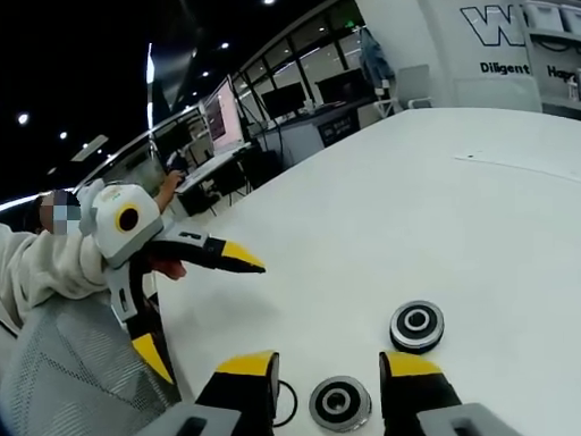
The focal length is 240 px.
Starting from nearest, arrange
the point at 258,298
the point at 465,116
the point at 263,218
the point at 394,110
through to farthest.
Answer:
1. the point at 258,298
2. the point at 263,218
3. the point at 465,116
4. the point at 394,110

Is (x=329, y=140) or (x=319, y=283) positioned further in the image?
(x=329, y=140)

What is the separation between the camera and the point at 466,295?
158mm

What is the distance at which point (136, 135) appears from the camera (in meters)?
4.528

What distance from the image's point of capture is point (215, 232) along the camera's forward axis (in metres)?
0.535

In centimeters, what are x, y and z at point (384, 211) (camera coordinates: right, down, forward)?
(13.2, -1.0, 32.3)

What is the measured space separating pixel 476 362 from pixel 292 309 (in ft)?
0.603

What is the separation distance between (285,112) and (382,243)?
8.739ft

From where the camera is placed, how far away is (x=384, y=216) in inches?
12.31

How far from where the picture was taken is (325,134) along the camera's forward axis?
212.8cm

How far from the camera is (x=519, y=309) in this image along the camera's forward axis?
11.6 centimetres

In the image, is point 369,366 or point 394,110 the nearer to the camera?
point 369,366

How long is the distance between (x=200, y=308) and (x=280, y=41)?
479.0cm

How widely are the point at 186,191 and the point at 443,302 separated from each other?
25.75 inches

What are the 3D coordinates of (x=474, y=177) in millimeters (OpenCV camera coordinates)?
(289, -73, 298)

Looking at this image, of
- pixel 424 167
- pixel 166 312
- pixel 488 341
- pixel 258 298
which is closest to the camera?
pixel 488 341

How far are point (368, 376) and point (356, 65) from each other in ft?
12.554

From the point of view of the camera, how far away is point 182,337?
0.268m

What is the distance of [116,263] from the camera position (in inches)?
7.45

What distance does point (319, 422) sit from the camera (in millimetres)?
112

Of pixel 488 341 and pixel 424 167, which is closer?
pixel 488 341

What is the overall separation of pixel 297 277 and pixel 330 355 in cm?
11.8

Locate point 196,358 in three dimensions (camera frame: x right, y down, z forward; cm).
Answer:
(-11.4, 15.6, 22.9)
